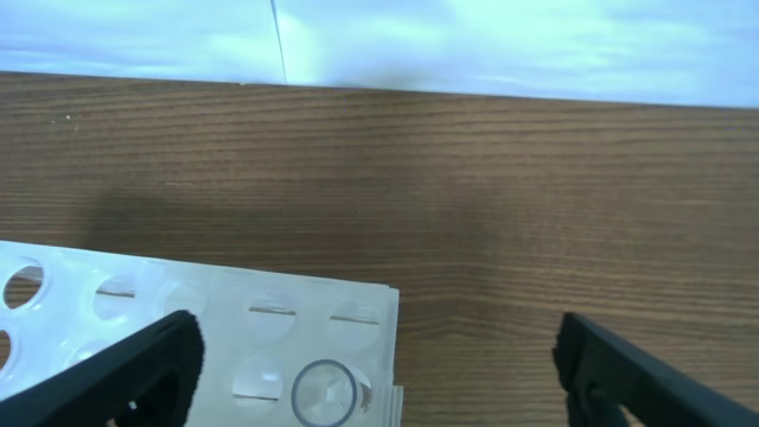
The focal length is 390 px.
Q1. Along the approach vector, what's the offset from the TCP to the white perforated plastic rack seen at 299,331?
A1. Around 28 mm forward.

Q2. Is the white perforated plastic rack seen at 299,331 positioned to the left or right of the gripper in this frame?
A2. Easy: left.

